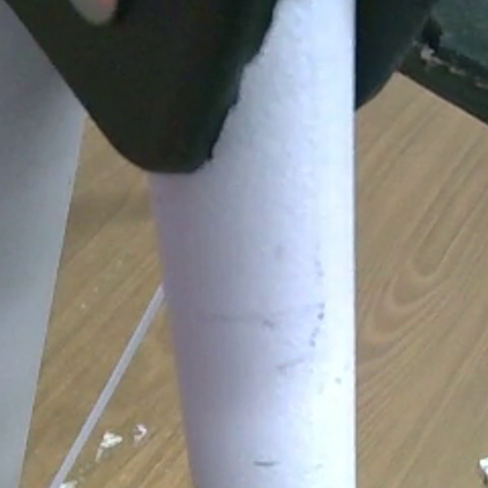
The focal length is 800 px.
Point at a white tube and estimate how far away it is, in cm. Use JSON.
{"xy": [255, 228], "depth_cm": 5.3}
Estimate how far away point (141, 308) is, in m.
0.328
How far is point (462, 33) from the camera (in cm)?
7.5
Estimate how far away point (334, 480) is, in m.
0.064
